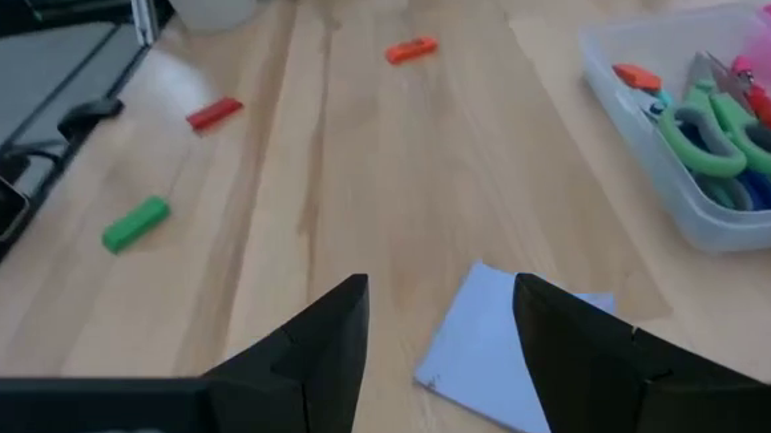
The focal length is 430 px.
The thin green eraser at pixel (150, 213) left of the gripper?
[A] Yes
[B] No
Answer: A
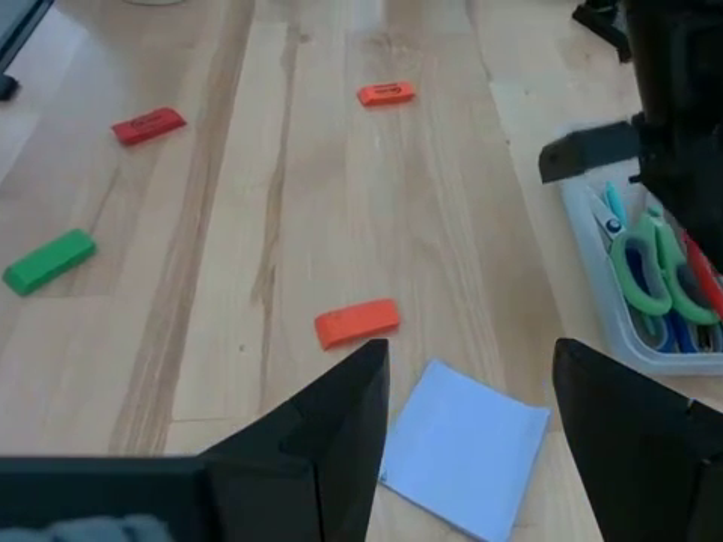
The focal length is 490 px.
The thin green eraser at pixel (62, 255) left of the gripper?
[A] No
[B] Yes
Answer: B
